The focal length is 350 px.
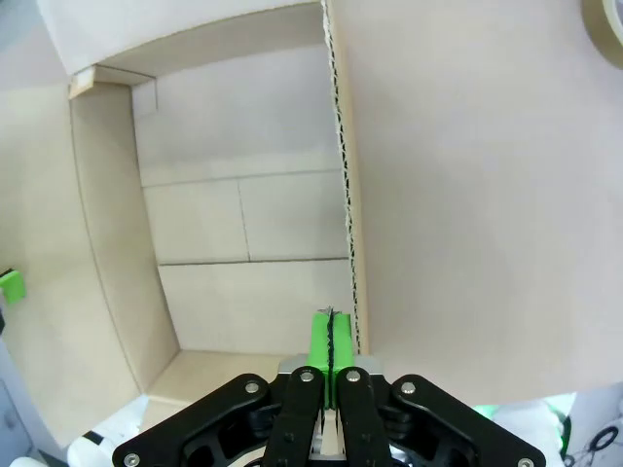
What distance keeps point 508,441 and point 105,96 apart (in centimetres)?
41.2

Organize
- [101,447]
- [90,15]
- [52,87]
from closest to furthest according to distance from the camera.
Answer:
[90,15]
[52,87]
[101,447]

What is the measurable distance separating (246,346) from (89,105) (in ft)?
1.090

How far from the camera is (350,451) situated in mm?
73

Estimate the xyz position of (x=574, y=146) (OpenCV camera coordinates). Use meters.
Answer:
(0.277, -0.100, 0.289)

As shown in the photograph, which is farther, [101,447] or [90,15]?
[101,447]

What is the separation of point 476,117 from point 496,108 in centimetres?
2.4

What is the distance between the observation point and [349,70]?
312 millimetres

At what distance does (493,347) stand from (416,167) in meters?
0.231

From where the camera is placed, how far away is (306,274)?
38.0 centimetres

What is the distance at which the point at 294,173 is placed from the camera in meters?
0.351

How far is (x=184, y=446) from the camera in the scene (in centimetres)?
7.6

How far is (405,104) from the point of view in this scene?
0.313 metres

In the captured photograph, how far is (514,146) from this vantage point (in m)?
0.304

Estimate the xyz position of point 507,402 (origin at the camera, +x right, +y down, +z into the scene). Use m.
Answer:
(0.260, 0.215, 0.386)

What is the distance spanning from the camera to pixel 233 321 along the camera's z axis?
0.413 metres

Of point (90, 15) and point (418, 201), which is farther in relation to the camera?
point (418, 201)

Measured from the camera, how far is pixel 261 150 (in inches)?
13.74

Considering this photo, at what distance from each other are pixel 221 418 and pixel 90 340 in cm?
28.9

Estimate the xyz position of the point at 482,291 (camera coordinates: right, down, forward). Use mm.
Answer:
(185, 55, 352)

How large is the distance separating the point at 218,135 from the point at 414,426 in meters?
0.334

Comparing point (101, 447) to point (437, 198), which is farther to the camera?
point (101, 447)

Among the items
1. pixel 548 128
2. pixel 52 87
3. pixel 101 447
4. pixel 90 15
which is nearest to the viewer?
pixel 90 15
